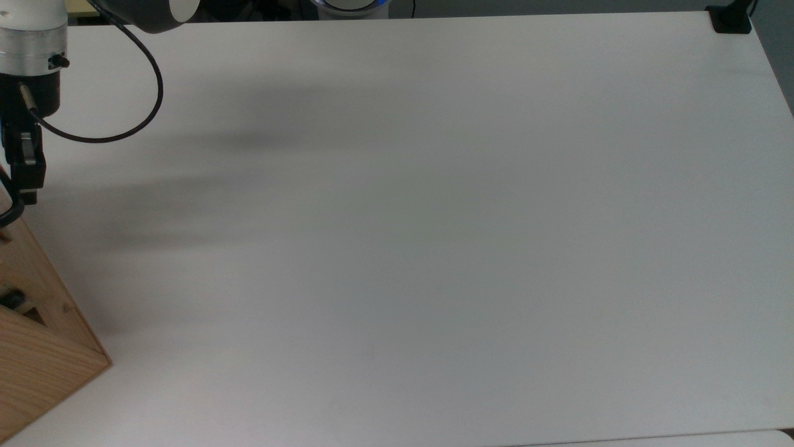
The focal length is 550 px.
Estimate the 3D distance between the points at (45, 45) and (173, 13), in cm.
12.2
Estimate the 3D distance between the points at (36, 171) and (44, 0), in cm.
17.7
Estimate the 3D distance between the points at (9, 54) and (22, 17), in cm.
3.9
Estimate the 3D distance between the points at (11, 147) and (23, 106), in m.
0.060
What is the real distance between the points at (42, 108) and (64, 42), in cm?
7.4
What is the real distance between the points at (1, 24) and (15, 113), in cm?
9.6
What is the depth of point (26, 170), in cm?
57.6
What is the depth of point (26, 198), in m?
0.640
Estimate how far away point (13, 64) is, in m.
0.520
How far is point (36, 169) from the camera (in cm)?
57.9
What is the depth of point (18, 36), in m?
0.506
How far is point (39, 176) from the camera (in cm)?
59.5
